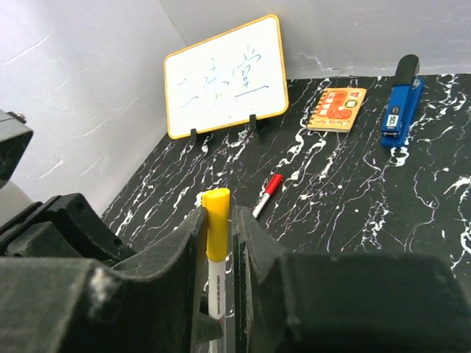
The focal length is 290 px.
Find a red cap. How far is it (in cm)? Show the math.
Position in the image: (277, 179)
Endpoints: (266, 193), (280, 174)
Span in pixels = √((280 - 266)² + (193 - 174)²) = 24 px
Real span ≈ 4.0 cm
Distance from the camera = focal length × real span / span in pixels = 290 × 4.0 / 24 = 48.3 cm
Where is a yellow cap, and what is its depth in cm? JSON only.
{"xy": [216, 198], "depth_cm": 14.0}
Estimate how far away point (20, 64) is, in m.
0.55
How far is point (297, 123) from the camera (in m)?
0.56
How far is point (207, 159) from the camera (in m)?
0.63
